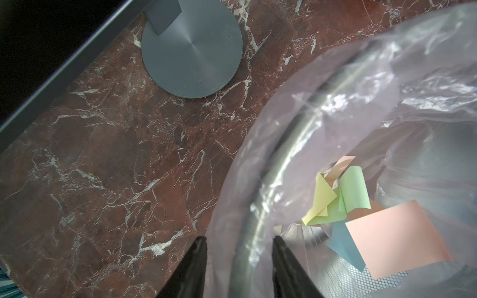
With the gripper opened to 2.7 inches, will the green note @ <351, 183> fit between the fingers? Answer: yep
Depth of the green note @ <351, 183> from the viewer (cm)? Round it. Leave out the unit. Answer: 22
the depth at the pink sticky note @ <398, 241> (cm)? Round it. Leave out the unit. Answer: 17
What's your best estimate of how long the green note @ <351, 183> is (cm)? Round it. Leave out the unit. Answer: 5
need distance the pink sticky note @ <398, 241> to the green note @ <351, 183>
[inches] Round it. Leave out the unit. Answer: 3
